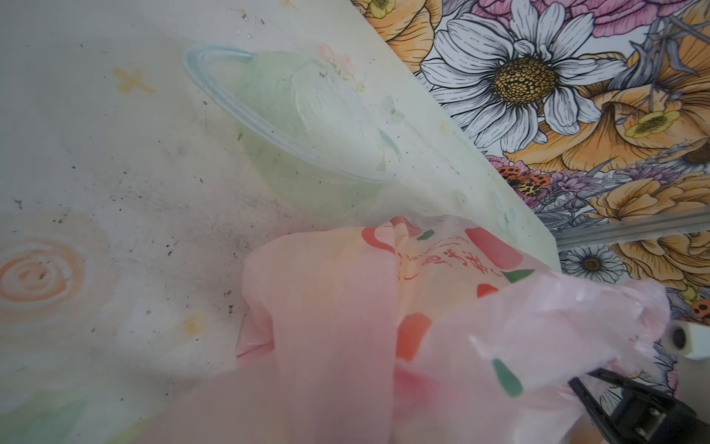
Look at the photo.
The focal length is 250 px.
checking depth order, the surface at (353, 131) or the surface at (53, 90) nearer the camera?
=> The surface at (53, 90) is in front.
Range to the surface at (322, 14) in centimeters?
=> I'd estimate 34.7 cm.
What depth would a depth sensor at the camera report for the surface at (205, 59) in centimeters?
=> Approximately 22.4 cm.
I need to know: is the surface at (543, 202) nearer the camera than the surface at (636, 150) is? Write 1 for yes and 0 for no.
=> 0
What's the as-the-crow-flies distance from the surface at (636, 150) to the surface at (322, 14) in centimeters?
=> Looks like 65.8 cm.
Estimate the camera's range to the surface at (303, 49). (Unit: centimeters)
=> Approximately 30.4 cm.
